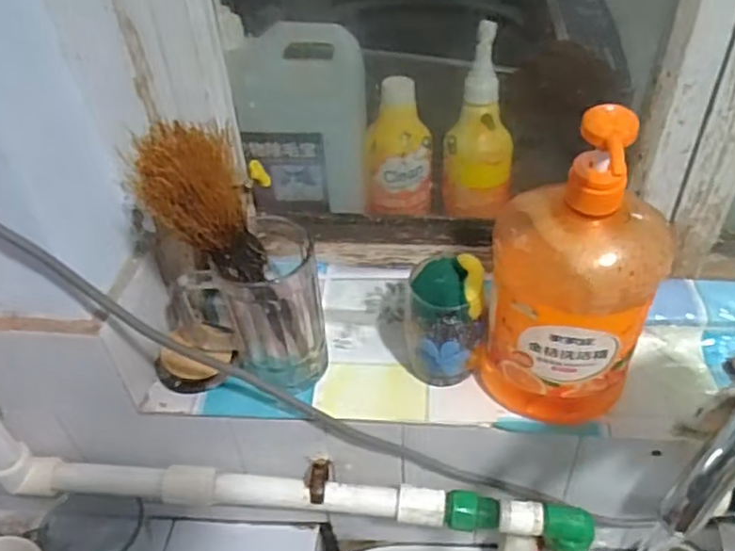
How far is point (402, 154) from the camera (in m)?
0.60
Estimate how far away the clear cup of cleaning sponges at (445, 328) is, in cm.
55.7
